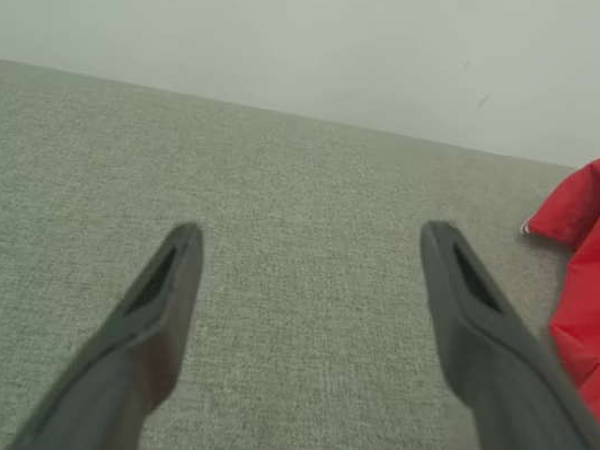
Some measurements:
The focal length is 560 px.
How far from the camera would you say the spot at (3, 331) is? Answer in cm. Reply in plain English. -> Roughly 19.2cm from the viewpoint.
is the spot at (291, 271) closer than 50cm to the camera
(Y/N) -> Y.
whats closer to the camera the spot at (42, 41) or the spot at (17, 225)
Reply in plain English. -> That would be the spot at (17, 225).
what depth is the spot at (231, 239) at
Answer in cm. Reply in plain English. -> Approximately 25.5cm.
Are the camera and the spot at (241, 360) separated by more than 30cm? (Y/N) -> N.
